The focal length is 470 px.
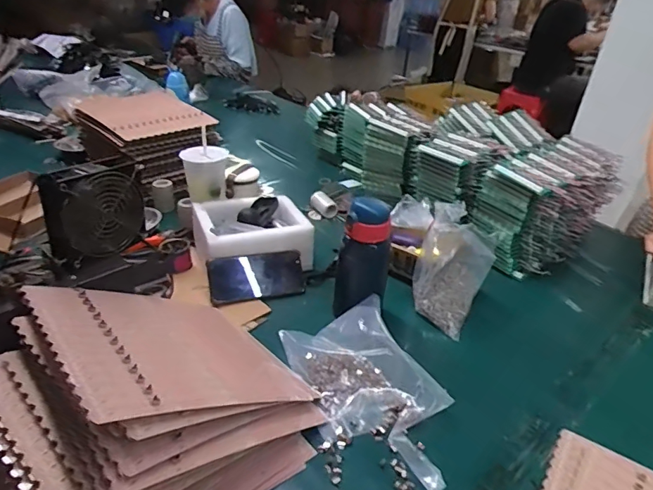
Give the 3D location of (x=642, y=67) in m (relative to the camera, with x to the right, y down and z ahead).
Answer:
(1.347, -0.759, 2.000)

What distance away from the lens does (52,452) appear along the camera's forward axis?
424mm

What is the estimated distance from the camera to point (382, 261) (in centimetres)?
71.2

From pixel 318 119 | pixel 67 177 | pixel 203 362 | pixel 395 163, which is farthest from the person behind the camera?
pixel 318 119

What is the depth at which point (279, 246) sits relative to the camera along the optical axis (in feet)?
2.712

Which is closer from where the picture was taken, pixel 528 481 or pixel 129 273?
pixel 528 481

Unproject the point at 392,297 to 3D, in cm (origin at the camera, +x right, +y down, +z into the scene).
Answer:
(11.6, 9.1, 81.0)

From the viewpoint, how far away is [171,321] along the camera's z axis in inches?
26.84

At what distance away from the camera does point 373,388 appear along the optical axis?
636mm

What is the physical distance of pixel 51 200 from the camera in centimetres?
54.2

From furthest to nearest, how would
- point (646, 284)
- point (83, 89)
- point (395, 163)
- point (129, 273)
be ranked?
point (83, 89) → point (395, 163) → point (646, 284) → point (129, 273)

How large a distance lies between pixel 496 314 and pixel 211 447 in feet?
2.290

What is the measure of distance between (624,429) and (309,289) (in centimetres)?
50.7

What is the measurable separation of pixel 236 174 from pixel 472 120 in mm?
569

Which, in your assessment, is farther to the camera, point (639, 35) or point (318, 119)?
point (639, 35)

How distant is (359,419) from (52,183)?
470mm

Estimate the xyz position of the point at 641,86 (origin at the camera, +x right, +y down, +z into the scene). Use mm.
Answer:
(1356, -681, 2018)

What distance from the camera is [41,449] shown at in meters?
0.425

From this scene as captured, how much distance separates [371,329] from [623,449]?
36.0 cm

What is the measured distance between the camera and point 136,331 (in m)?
0.645

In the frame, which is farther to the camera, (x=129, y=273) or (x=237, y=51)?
(x=237, y=51)

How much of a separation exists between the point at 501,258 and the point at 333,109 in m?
0.689

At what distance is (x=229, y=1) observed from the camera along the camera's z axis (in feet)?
8.306
